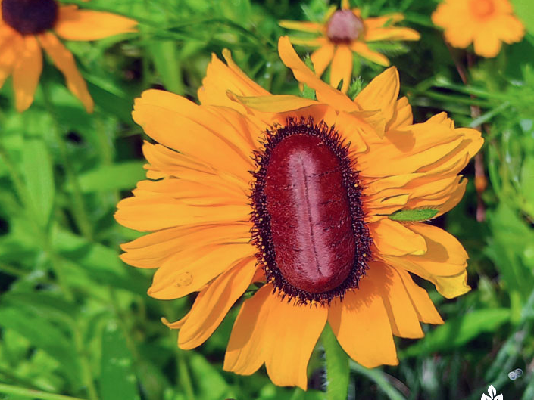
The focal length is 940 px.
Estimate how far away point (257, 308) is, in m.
0.177
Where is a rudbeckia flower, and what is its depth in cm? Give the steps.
Location: (297, 215)
Endpoints: (136, 188), (460, 246)
Size in the image = √((460 - 136)² + (246 - 188)²) = 329 px
Actual size ≈ 5.9 cm
Distance = focal length · actual size / size in the image = 940 · 5.9 / 329 = 16.9 cm
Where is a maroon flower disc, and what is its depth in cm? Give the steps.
Location: (309, 213)
Endpoints: (295, 121), (321, 301)
Size in the image = √((321 - 295)² + (301 - 121)²) = 182 px
Actual size ≈ 3.1 cm
Distance = focal length · actual size / size in the image = 940 · 3.1 / 182 = 16.0 cm
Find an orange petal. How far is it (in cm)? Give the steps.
Location: (182, 241)
Endpoints: (121, 256), (250, 226)
Size in the image = √((250 - 121)² + (256 - 226)²) = 132 px
Actual size ≈ 2.4 cm
Distance = focal length · actual size / size in the image = 940 · 2.4 / 132 = 17.1 cm
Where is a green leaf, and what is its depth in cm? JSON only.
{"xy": [126, 398], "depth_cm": 22.7}
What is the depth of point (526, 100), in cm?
22.6
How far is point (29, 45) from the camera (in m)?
0.223
